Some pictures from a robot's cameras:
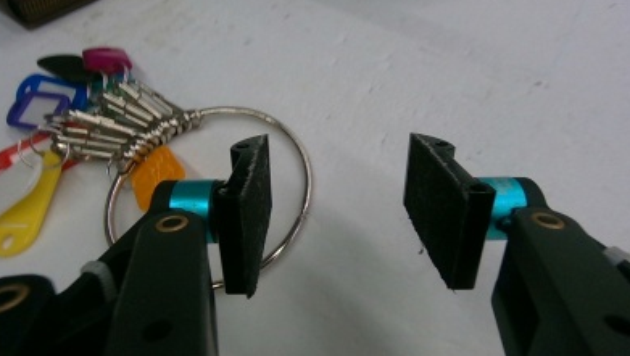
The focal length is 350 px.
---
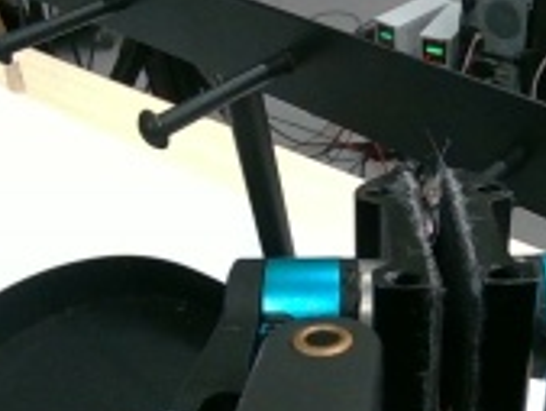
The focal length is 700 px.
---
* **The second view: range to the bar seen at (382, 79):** 157 millimetres
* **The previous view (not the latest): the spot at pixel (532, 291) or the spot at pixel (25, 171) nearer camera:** the spot at pixel (532, 291)
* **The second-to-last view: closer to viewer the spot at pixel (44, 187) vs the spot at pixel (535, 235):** the spot at pixel (535, 235)
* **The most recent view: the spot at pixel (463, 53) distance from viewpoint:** 1543 millimetres
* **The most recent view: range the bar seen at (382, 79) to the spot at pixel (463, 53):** 1474 millimetres
